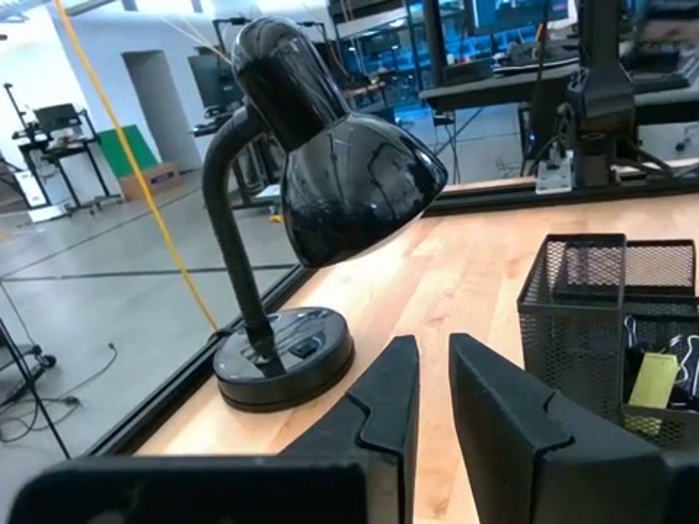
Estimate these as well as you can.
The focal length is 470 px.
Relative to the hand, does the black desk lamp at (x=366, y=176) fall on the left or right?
left
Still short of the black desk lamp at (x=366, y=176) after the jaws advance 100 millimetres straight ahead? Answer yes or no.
Yes.
